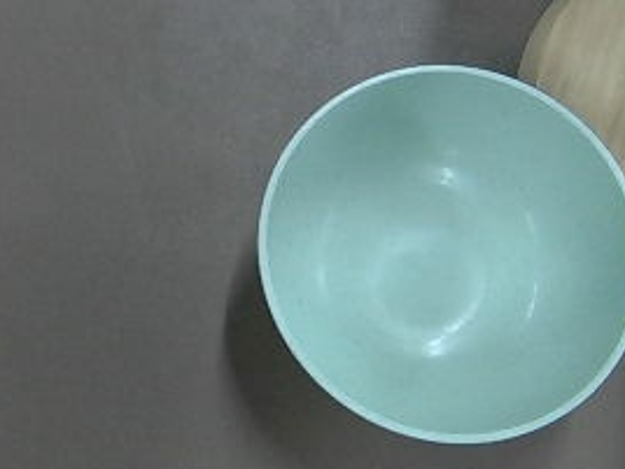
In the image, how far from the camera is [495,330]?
42.6cm

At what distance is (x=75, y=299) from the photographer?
1.391 ft

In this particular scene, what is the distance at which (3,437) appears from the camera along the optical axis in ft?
1.35

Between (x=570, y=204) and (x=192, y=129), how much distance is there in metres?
0.15

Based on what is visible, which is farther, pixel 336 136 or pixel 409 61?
pixel 409 61

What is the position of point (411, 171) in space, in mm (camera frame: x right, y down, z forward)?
(38, -25, 430)

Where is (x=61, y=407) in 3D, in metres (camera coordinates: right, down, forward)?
(-0.098, 0.068, 0.415)

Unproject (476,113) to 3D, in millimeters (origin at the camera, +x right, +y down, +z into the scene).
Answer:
(60, -45, 412)

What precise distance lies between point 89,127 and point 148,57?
3.9 centimetres

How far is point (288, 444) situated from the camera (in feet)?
1.39

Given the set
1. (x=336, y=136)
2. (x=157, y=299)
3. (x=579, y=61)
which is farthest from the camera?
(x=579, y=61)

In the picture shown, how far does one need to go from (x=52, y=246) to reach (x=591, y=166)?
8.14 inches

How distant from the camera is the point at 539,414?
381mm

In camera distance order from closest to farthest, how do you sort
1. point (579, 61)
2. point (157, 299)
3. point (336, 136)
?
point (336, 136), point (157, 299), point (579, 61)

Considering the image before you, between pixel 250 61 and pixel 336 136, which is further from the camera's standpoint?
pixel 250 61

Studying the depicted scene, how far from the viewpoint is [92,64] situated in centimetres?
44.4

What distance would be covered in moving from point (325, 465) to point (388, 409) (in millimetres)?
52

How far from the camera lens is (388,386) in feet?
1.33

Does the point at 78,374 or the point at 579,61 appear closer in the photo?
the point at 78,374

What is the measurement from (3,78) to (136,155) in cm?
6.6

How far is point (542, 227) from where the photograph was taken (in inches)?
16.67

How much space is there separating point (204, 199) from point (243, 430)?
0.306 ft

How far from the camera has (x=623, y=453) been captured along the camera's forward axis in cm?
43.7
